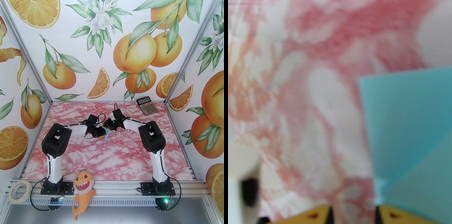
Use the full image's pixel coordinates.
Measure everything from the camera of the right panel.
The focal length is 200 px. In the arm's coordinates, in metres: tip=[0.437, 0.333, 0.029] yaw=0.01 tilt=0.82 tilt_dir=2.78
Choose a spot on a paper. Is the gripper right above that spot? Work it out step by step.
Paper: at (439, 120)
Going straight down, the gripper lands at: (387, 200)
Offset right in the picture ≈ 0.025 m
Offset up in the picture ≈ 0.049 m
Picture right, in the arm's axes = (cos(yaw), sin(yaw)) = (cos(0.01), sin(0.01)) = (1.000, 0.010)
Picture up, in the arm's axes = (-sin(yaw), cos(yaw)) = (-0.010, 1.000)
Move = offset right × picture right + offset up × picture up = 0.025 × (1.000, 0.010) + 0.049 × (-0.010, 1.000) = (0.025, 0.049) m
New position = tip + move = (0.437, 0.333) + (0.025, 0.049) = (0.462, 0.382) m
Length of the move = √(0.025² + 0.049²) = 0.055 m
Lined up (within 0.02 m)? 0.055 ≥ 0.02, so no
